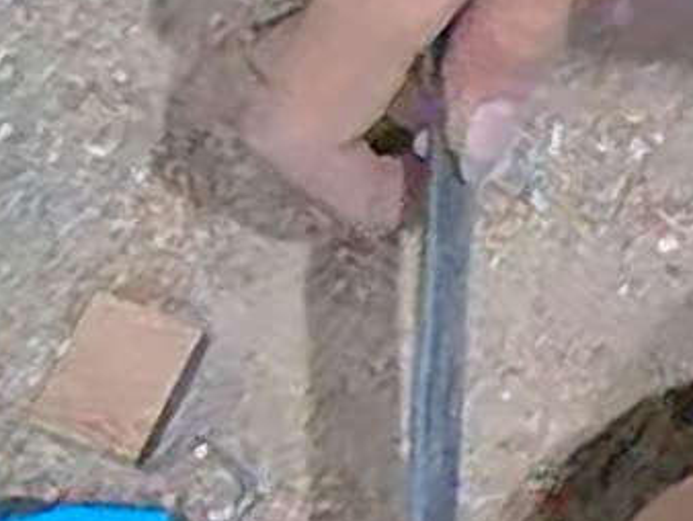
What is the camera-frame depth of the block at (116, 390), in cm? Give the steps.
Edge pixels: (155, 306), (83, 447)
Actual size parallel to the image plane ≈ 3.7 cm
Size in pixels = √((155 − 83)² + (447 − 306)²) = 158 px
Focal length ≈ 1560 px
Depth = focal length × actual size / size in pixels = 1560 × 3.7 / 158 = 36.5 cm
